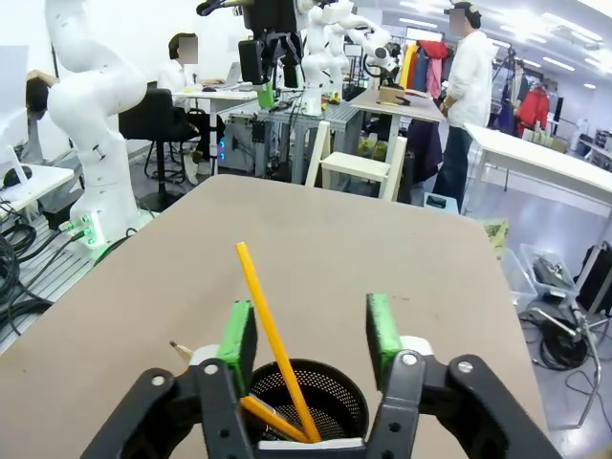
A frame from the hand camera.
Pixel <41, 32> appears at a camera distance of 1.5 m.
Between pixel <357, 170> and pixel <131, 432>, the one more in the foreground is pixel <131, 432>.
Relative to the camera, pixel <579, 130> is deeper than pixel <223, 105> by 1.9 m.
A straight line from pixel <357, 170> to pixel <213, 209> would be 1.0 m long.
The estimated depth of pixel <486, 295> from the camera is 0.4 m.
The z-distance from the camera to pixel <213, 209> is 0.6 m.
